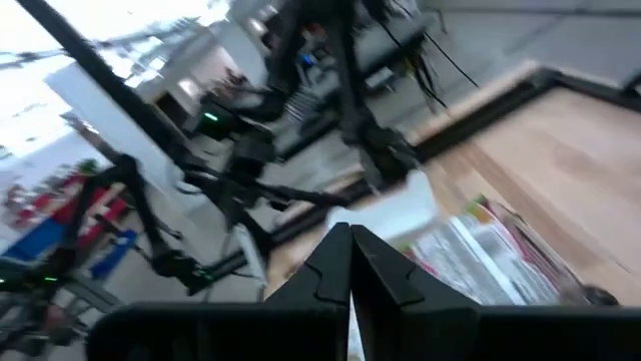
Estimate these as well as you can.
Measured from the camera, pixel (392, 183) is 717 millimetres away.
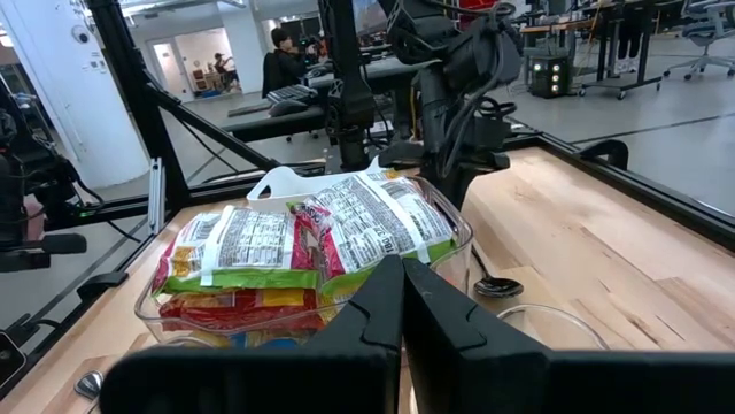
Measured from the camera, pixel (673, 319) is 310 millimetres away.
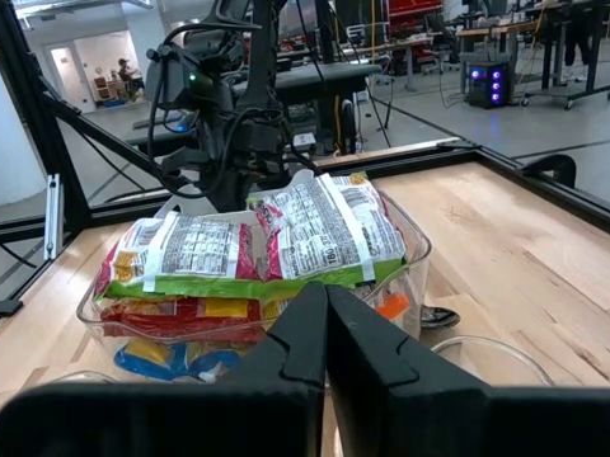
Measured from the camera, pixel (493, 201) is 595 millimetres away.
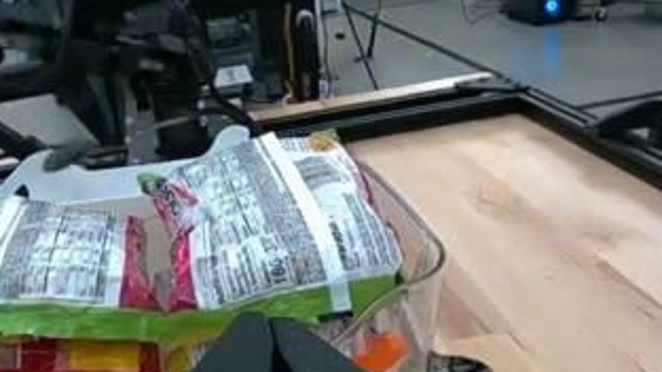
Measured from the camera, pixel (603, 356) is 401 millimetres away.
